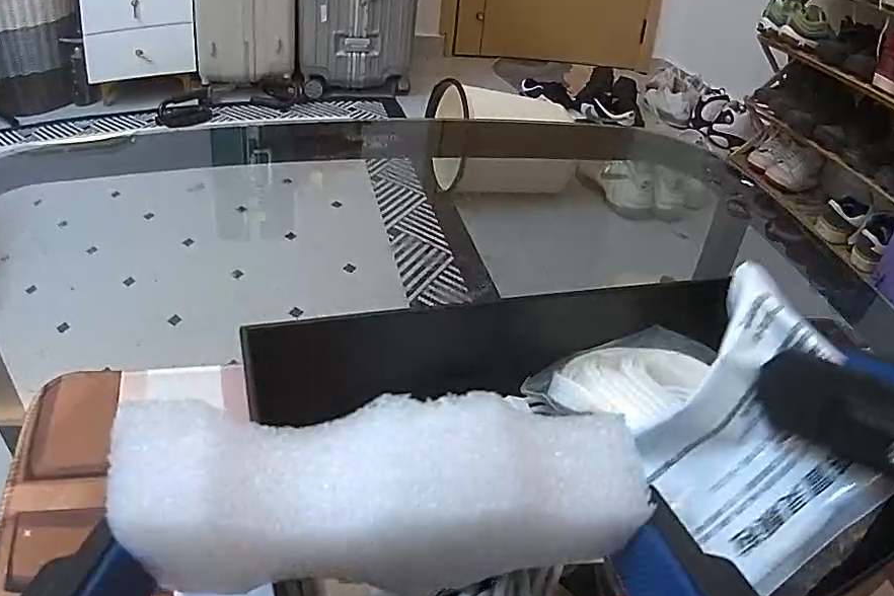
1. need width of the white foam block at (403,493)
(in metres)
Best guess: 0.031m.
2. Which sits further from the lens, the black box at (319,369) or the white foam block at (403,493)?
Farther: the black box
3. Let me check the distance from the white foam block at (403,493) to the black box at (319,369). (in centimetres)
Roughly 8.5cm.
